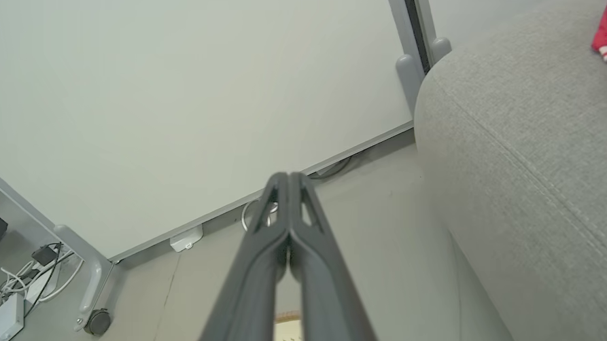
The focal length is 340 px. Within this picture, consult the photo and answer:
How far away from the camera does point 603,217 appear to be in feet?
0.664

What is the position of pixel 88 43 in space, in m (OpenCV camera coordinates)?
(-0.421, -0.248, 0.624)

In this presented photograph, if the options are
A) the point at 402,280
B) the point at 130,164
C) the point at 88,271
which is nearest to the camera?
the point at 402,280

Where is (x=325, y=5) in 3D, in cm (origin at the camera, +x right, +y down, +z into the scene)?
(4.1, -32.1, 64.1)

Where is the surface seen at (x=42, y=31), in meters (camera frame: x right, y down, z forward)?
(-0.500, -0.266, 0.600)

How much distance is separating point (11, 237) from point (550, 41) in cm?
240.7

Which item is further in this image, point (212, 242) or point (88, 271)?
point (88, 271)

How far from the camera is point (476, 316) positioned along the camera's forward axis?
20.08 inches

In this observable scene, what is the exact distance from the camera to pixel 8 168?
74.7 centimetres

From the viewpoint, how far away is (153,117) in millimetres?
725

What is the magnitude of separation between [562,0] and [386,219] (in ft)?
1.558

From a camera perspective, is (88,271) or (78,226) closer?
(78,226)

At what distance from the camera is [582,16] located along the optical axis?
32.6cm

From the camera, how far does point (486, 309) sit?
51.1cm

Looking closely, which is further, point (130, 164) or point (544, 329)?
point (130, 164)

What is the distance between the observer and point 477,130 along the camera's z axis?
0.320 m

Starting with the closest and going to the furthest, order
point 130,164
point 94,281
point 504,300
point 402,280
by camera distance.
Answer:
point 504,300
point 402,280
point 130,164
point 94,281

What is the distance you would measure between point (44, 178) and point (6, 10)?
38.6 cm

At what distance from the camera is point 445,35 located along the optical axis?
0.707m

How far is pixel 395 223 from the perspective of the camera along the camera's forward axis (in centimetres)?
70.8

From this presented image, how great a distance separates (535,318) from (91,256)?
1.024 m

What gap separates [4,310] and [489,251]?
4.967 ft

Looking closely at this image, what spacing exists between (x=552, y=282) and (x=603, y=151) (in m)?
0.094
